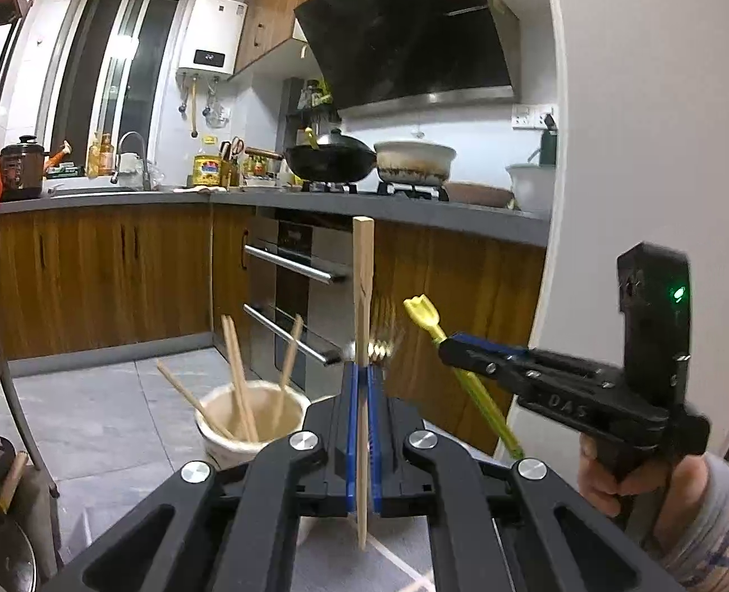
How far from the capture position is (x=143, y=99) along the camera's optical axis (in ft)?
5.14

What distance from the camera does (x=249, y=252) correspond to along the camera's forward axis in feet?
3.57

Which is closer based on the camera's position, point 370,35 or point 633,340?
point 633,340

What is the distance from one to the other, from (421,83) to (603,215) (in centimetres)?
106.1

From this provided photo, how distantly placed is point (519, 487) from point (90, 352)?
174.1 cm

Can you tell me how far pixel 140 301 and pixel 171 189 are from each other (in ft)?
2.26

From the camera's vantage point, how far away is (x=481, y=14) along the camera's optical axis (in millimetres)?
747

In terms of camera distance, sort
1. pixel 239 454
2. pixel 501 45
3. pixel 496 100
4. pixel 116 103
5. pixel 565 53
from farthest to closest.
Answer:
pixel 116 103 > pixel 496 100 > pixel 501 45 > pixel 565 53 > pixel 239 454

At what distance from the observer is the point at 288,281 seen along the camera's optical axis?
1008 mm

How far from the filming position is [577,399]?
0.13m

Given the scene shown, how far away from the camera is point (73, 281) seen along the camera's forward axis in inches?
42.87

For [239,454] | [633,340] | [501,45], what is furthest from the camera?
[501,45]

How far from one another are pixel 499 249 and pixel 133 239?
4.719 feet

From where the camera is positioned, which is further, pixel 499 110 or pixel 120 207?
pixel 120 207

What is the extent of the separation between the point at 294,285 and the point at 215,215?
75.4cm

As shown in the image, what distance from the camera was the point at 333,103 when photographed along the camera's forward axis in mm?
1478

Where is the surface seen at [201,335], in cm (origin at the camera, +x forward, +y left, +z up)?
(160.0, 81.9, -20.3)

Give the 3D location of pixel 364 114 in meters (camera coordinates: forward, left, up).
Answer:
(1.431, -0.002, 0.830)

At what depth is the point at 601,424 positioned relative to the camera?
0.12 metres

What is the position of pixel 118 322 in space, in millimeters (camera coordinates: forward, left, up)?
(1283, 1119, -128)

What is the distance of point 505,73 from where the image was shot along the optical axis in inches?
33.70

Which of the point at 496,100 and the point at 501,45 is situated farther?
the point at 496,100

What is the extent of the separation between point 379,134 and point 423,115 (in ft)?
0.85
